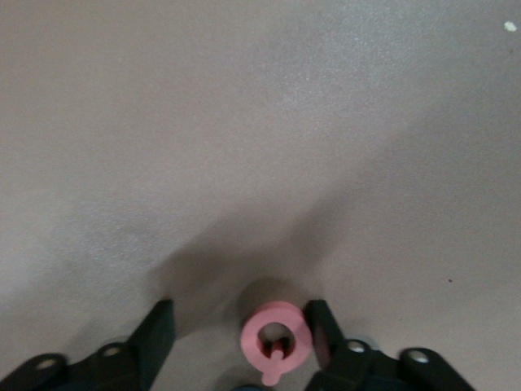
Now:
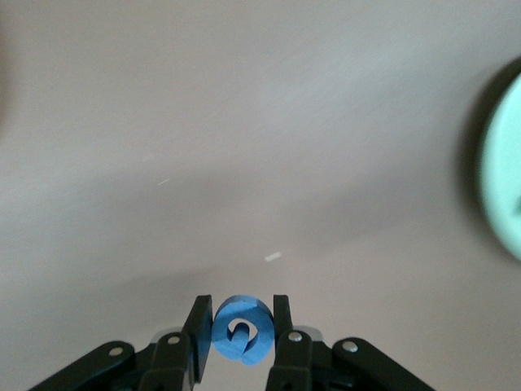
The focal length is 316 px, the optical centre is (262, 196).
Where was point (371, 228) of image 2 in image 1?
out of view
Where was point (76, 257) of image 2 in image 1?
[152, 155]
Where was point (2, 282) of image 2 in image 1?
[54, 235]
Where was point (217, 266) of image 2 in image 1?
[398, 93]
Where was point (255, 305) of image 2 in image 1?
moved
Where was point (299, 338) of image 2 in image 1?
on the gripper
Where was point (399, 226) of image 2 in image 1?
out of view
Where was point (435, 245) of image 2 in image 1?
out of view
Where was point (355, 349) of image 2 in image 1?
on the gripper
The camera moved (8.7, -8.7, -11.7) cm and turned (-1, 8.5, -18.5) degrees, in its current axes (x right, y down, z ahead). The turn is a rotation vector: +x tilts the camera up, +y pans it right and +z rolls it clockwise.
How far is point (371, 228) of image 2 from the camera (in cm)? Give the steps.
Match in image 1: out of view, so can't triangulate
Depth by eye ≈ 26.7 cm
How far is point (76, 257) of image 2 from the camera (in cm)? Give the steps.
Match in image 1: (152, 155)
Lens distortion: small
With the camera's turn undone = (152, 155) rotated by (1, -8.5, 18.5) degrees = (118, 104)
Disparity in y = 104 - 257 = -153 px
Pixels from centre = 104 - 196 = -92 px
Depth = (focal length * move down - pixels from centre * move ahead) / disparity = (316 * (-8.7) - (-92) * (-11.7)) / (-153) = (-2749.2 - 1076.4) / (-153) = -3825.6 / (-153) = 25.0 cm
